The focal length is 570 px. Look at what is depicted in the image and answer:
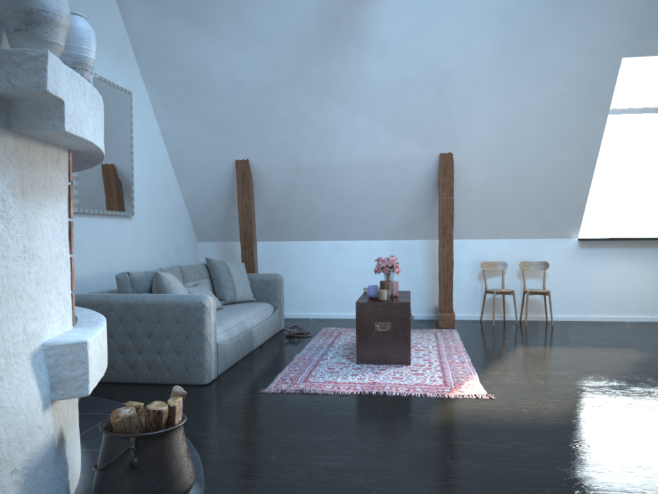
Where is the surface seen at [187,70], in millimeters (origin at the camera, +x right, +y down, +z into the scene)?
(-1405, -1749, 5649)

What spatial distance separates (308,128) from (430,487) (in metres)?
4.31

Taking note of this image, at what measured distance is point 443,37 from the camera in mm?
5175

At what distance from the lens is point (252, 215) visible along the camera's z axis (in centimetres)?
641

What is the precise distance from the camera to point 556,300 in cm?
660

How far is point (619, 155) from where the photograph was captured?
21326 mm

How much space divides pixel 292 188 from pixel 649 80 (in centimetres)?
394

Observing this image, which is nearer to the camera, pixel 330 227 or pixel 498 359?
pixel 498 359

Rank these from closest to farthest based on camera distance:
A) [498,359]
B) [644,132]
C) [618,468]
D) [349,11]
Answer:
[618,468], [498,359], [349,11], [644,132]

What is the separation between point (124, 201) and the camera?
532 centimetres

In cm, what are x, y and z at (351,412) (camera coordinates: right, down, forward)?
(13, 95, 327)

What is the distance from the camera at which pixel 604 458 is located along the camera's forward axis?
2568mm

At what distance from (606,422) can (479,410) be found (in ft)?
2.17

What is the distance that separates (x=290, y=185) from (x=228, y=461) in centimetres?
423

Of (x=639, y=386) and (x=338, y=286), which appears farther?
(x=338, y=286)

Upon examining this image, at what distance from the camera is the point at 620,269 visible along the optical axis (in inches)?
256

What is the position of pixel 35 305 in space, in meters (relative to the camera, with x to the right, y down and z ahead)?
(-1.02, 0.20, 1.97)

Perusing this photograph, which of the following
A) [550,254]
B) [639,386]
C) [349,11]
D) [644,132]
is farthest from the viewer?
[644,132]

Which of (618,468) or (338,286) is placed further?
(338,286)

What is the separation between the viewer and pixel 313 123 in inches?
232

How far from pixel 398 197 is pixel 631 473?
4.33 meters

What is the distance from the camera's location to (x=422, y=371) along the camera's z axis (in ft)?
13.8

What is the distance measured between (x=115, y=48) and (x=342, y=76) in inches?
83.6
